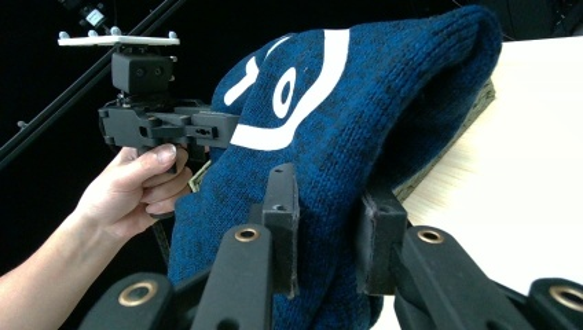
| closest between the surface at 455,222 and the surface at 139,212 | The surface at 139,212 |
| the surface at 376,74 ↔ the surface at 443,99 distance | 0.02 m |
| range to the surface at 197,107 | 0.26 m |
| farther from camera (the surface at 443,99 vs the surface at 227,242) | The surface at 443,99 |
